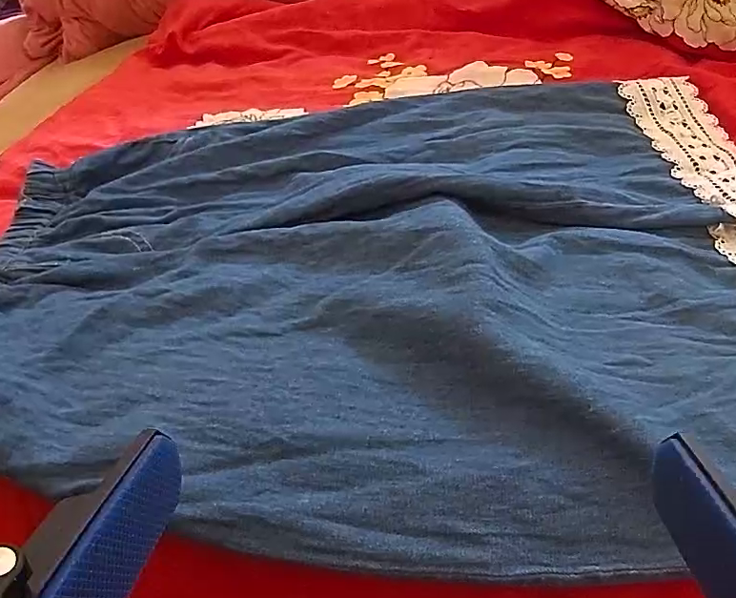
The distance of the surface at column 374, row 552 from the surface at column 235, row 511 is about 5.0 centimeters.
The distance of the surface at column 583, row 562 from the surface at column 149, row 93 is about 60.0 centimeters.
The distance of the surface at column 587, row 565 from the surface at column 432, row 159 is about 27.2 centimeters.
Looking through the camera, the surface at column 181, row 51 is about 64.5 centimeters away.
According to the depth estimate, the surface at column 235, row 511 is 19.1 centimeters from the camera.
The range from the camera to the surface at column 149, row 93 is 57.9 centimeters.
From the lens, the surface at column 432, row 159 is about 36.9 centimeters away.
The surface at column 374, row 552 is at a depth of 17.6 centimeters.
